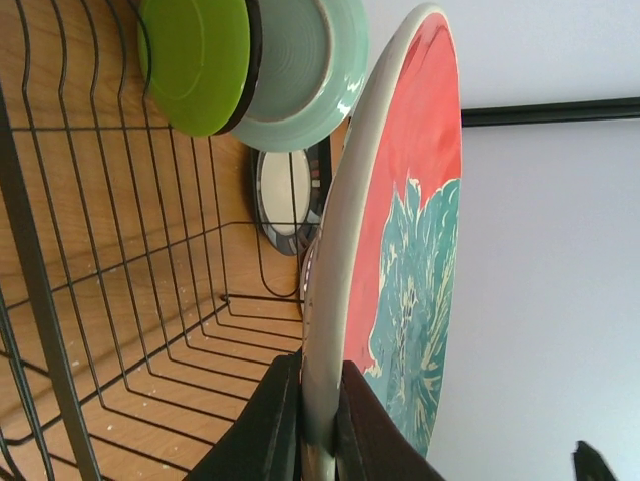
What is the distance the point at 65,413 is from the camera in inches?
7.93

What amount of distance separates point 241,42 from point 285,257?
0.40 m

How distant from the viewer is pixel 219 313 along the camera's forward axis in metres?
0.51

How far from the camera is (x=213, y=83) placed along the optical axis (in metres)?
0.31

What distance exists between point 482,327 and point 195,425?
60.3 cm

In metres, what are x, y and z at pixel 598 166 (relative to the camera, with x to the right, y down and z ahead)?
(0.530, -0.141, 0.744)

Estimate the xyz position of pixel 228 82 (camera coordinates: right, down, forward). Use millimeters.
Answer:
(-73, -125, 309)

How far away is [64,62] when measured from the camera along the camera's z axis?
306 millimetres

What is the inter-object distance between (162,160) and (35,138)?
128mm

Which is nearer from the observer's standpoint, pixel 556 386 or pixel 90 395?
pixel 90 395

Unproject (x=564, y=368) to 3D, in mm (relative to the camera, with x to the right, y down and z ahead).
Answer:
(477, 249, 763)

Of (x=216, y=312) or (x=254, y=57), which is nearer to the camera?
(x=254, y=57)

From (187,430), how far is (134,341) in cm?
14.9

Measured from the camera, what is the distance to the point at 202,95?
32.3cm

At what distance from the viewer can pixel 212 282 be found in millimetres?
491

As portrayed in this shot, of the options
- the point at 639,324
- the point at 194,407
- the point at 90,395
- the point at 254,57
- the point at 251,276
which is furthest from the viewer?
the point at 639,324

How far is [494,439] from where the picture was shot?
2.638ft

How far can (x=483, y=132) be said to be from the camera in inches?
32.74

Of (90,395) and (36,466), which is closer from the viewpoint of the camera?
(36,466)

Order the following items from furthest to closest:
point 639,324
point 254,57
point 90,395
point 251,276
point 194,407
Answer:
point 639,324, point 251,276, point 194,407, point 90,395, point 254,57

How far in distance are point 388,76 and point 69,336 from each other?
350 millimetres

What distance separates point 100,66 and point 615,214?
0.85 m

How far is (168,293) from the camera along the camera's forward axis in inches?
16.72
